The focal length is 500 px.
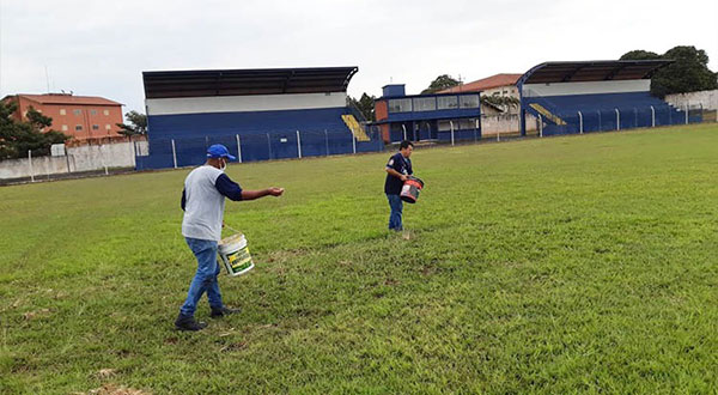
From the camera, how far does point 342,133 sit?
4169 cm

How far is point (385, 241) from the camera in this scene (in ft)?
25.4

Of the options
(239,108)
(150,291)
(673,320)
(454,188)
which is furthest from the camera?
(239,108)

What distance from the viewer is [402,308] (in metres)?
4.89

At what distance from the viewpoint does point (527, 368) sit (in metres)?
3.51

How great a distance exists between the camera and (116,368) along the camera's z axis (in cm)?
405

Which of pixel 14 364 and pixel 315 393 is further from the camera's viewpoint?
pixel 14 364

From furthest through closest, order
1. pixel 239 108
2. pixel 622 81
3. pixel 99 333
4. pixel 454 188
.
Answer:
pixel 622 81 → pixel 239 108 → pixel 454 188 → pixel 99 333

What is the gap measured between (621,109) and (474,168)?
1605 inches

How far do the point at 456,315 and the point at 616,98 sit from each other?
2417 inches

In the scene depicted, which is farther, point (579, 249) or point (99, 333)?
point (579, 249)

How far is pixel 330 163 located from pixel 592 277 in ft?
85.2

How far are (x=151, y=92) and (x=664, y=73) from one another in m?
62.7

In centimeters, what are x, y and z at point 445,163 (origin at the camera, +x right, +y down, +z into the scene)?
(400, -157, 2317)

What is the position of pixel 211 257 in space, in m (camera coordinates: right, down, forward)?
(-1.42, 0.58, 4.84)

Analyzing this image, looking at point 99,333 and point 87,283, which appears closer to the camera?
point 99,333

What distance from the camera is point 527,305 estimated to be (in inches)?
183

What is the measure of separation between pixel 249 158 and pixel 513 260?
34.5 metres

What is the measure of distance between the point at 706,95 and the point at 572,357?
69070 millimetres

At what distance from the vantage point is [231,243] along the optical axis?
4980 millimetres

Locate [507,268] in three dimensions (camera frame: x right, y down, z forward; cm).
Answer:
(173, 83, 584)

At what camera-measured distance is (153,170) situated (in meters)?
36.2

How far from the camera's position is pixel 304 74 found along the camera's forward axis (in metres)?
46.5
